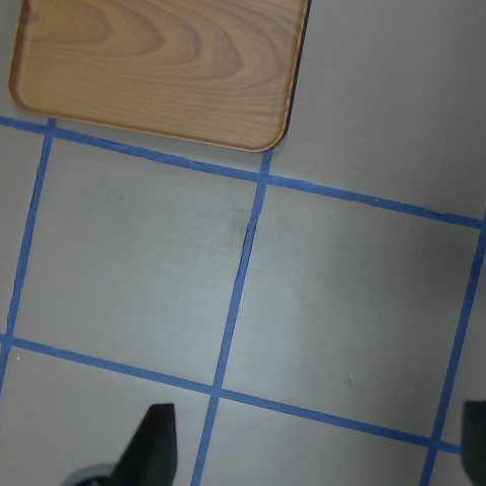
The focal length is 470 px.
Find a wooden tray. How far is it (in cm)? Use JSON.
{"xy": [156, 56], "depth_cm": 50.8}
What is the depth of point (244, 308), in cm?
51.0
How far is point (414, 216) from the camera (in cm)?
49.8
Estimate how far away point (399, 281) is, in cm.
50.0
